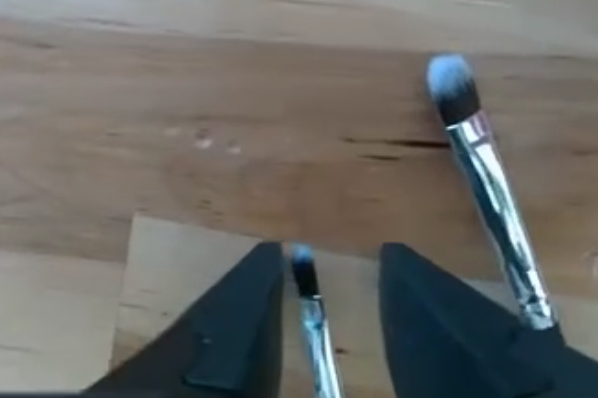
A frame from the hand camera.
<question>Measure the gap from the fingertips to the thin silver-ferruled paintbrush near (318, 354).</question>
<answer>1.7 cm</answer>
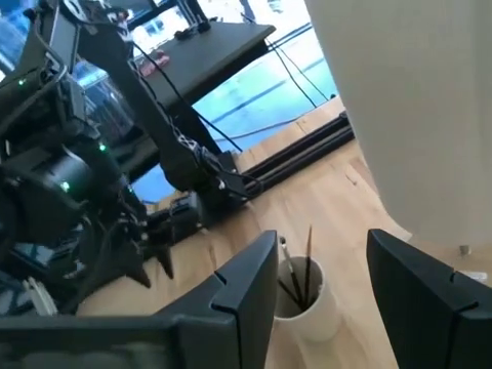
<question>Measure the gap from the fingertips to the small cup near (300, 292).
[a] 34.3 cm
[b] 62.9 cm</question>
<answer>[a] 34.3 cm</answer>
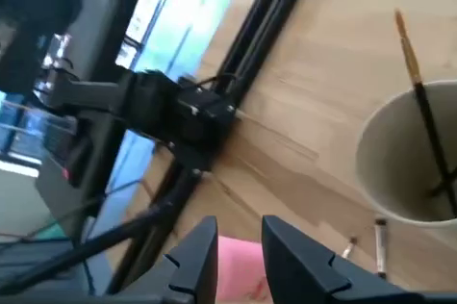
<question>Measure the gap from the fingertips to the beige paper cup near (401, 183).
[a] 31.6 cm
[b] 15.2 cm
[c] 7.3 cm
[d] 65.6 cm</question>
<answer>[b] 15.2 cm</answer>
